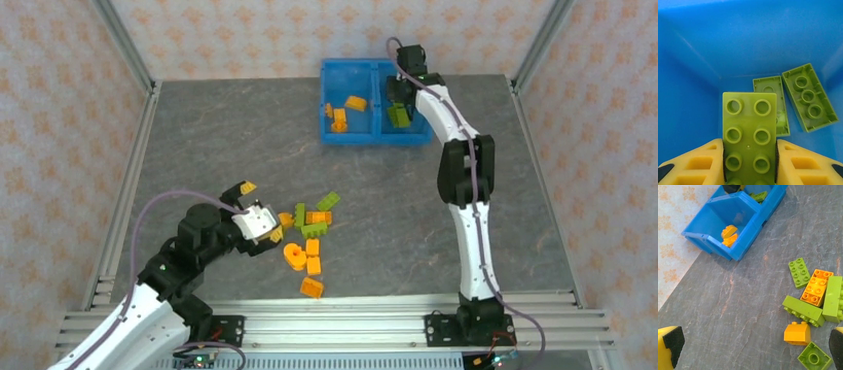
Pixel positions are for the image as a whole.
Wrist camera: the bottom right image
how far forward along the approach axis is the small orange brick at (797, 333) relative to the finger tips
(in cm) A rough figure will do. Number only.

9

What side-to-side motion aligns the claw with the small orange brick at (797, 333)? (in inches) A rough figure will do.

right 2

